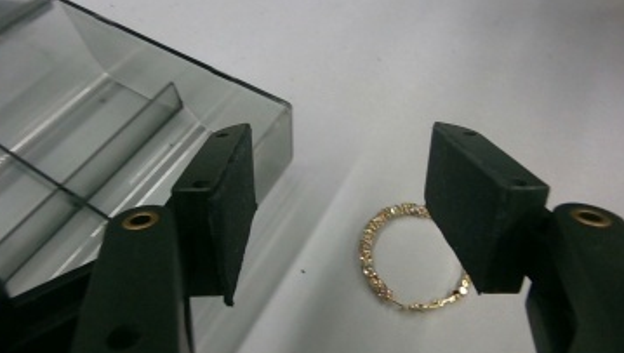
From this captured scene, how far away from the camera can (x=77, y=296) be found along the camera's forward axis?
0.070 metres

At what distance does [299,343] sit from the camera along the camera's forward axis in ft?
0.438

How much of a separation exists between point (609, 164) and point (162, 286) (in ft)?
0.643

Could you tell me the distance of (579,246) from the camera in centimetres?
6.4

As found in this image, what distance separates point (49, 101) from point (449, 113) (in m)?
0.194

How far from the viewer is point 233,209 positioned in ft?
0.281

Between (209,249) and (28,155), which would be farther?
(28,155)

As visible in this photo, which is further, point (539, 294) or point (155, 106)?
point (155, 106)

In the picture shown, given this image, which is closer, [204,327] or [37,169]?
[204,327]

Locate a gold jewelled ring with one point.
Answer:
(367,258)

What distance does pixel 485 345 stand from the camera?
0.132 meters

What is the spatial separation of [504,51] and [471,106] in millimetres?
49

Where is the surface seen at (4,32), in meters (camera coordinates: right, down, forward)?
(-0.125, -0.059, 0.152)

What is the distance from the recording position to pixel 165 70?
15.5cm

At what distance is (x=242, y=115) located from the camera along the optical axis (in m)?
0.152

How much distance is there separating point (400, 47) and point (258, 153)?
0.129 metres

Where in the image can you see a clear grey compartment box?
(122, 108)

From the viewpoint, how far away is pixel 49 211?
0.457 ft

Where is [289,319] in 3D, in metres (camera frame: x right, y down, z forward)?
(-0.008, 0.052, 0.138)
